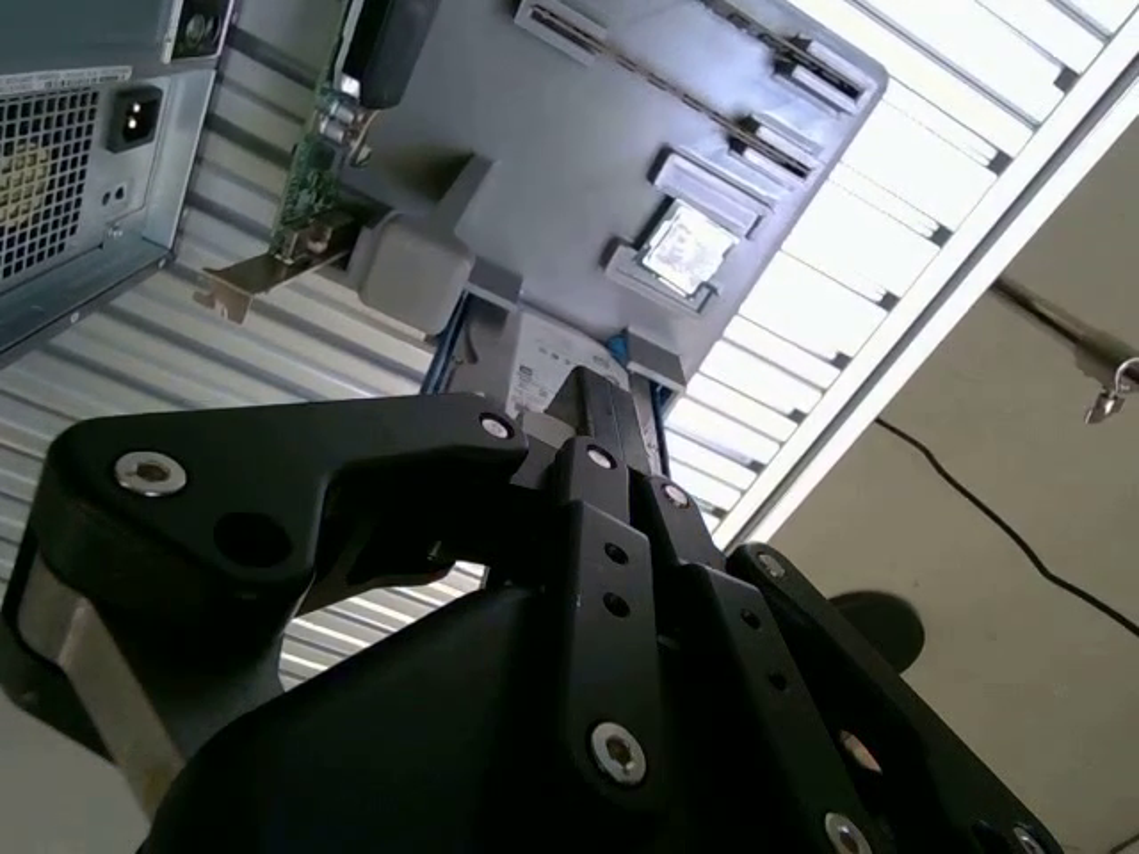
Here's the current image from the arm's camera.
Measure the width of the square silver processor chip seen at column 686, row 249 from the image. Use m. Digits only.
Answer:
0.035
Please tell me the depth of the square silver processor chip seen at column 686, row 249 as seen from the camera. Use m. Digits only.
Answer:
0.335
